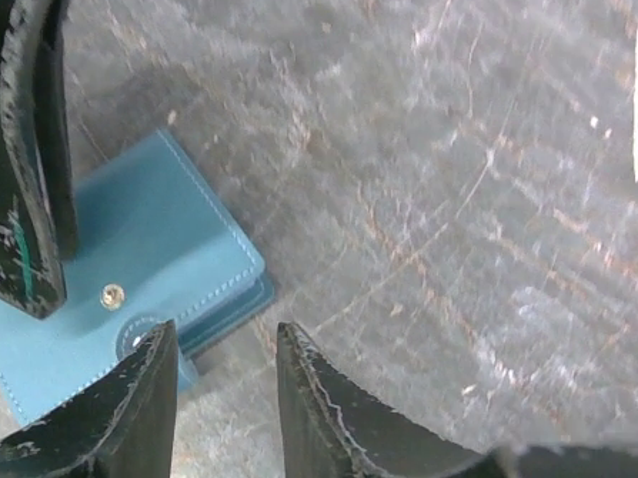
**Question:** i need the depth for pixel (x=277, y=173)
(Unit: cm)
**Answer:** 25 cm

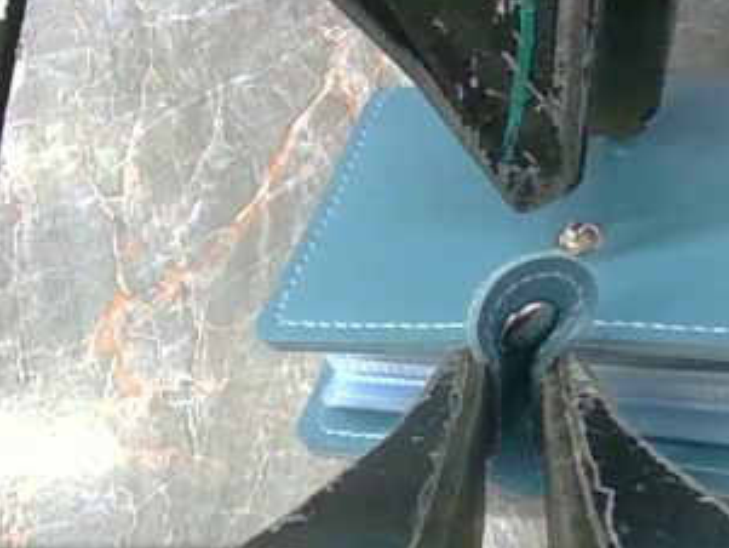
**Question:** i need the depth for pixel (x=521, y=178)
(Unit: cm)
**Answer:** 16 cm

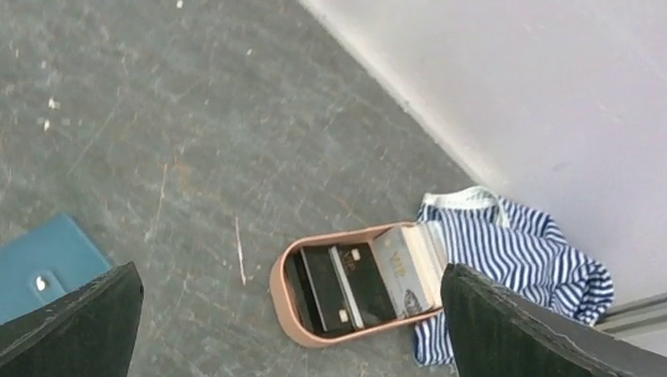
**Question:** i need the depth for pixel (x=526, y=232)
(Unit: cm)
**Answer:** 66 cm

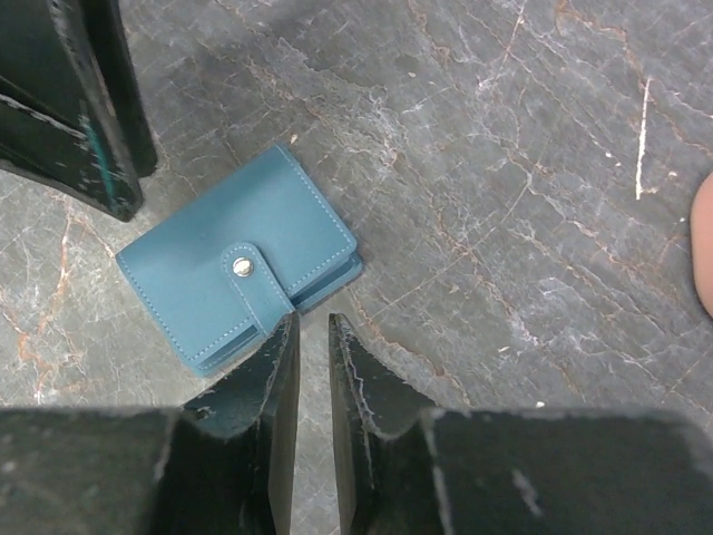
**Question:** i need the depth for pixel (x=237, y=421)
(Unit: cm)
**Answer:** 7 cm

